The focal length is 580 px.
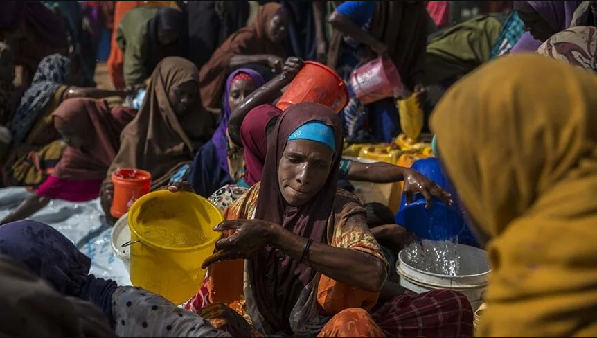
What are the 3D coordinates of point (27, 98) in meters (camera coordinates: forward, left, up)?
(5.17, 2.44, 0.63)

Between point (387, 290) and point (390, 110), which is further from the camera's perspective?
point (390, 110)

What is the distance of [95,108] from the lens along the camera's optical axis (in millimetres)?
4609

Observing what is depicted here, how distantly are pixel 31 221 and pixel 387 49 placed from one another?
347 cm

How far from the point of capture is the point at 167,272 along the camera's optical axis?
2061 millimetres

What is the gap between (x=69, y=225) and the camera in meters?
4.33

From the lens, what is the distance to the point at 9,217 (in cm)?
389

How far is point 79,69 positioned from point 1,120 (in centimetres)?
151

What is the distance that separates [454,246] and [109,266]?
7.00ft

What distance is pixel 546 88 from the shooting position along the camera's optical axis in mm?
1035

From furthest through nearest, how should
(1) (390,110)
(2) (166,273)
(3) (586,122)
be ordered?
(1) (390,110), (2) (166,273), (3) (586,122)

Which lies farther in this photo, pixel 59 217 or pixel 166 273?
pixel 59 217

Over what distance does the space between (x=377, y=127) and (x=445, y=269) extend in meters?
2.25

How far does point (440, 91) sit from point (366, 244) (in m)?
3.67

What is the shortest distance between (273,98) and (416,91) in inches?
69.7

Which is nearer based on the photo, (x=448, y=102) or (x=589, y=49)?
(x=448, y=102)

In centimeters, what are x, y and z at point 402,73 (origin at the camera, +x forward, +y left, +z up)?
(512, -93, 85)

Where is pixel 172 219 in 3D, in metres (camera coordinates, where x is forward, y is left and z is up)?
(2.31, 0.50, -0.20)

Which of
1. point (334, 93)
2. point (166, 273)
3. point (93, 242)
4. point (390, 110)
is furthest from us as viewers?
point (390, 110)

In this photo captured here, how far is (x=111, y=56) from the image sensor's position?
306 inches

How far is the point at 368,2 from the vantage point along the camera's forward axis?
479 centimetres

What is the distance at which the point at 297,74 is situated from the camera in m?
3.27

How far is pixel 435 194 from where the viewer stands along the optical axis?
2693mm
